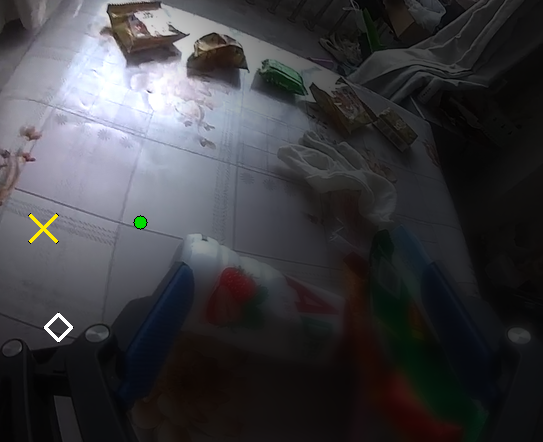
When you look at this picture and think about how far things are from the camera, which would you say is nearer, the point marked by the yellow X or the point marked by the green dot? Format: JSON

{"estimate": "point marked by the yellow X"}

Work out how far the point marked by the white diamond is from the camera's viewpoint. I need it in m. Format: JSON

{"estimate_m": 0.190}

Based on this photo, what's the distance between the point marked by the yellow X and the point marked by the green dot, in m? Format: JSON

{"estimate_m": 0.084}

